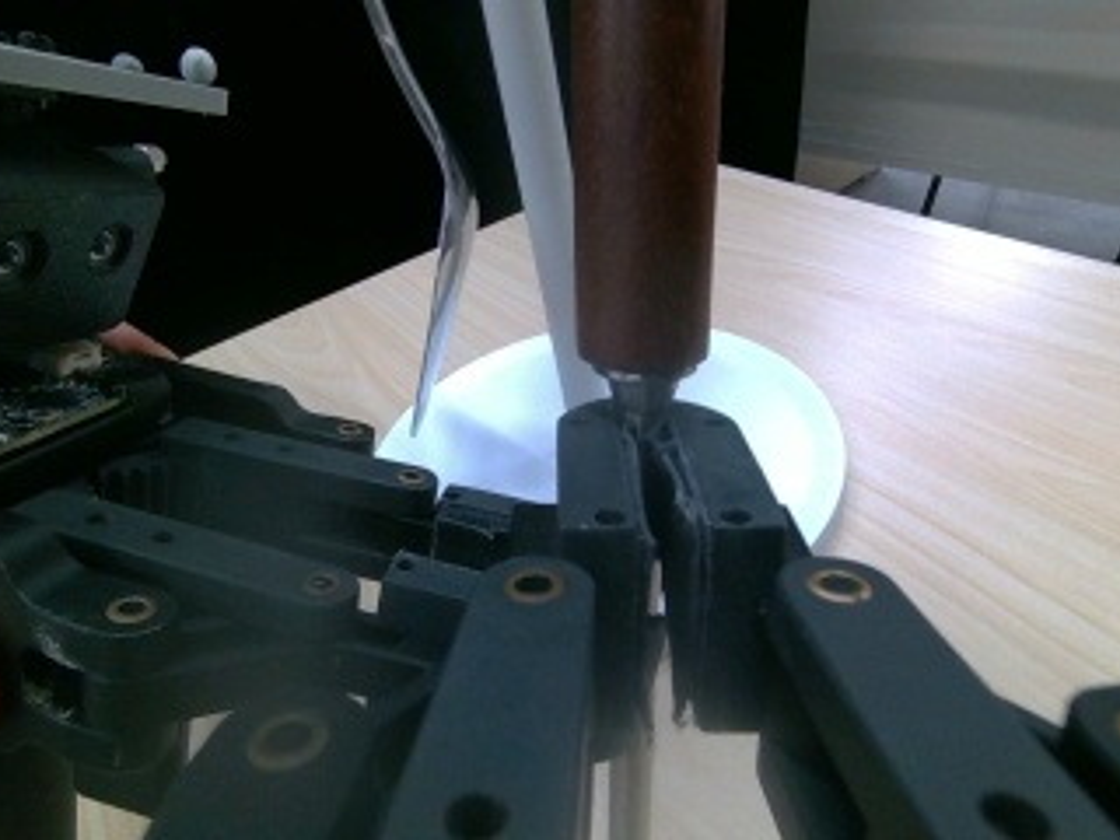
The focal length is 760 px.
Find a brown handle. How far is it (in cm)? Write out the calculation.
Position in the image: (649, 43)
Edges: (575, 189), (715, 189)
Apparent size = 715 - 575 = 140 px
Actual size ~ 1.8 cm
Distance from the camera = focal length * actual size / apparent size = 760 * 1.8 / 140 = 9.8 cm
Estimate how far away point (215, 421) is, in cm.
15.5
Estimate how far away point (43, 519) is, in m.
0.103
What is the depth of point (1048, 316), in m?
0.375
